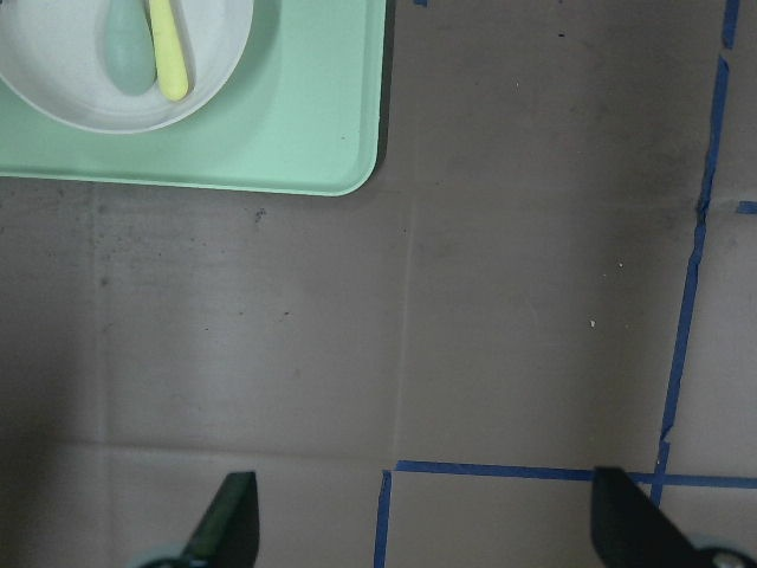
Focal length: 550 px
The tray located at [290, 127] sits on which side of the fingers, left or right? Left.
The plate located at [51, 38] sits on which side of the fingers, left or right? Left.
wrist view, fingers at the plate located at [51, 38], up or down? Up.
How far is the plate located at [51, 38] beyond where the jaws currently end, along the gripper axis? About 28.0 centimetres.
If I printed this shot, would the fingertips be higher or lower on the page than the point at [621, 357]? Lower.
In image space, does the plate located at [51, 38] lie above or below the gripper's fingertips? Above.
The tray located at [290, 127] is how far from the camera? About 42.8 centimetres.
